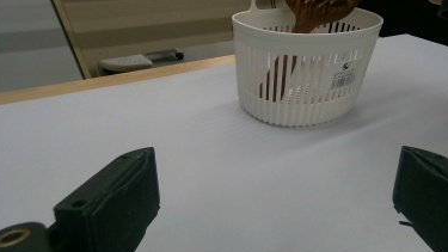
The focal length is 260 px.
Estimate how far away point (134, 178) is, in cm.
7.4
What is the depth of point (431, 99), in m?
0.341
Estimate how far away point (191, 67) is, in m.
0.461
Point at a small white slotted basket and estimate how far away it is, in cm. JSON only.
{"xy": [311, 96], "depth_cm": 25.8}
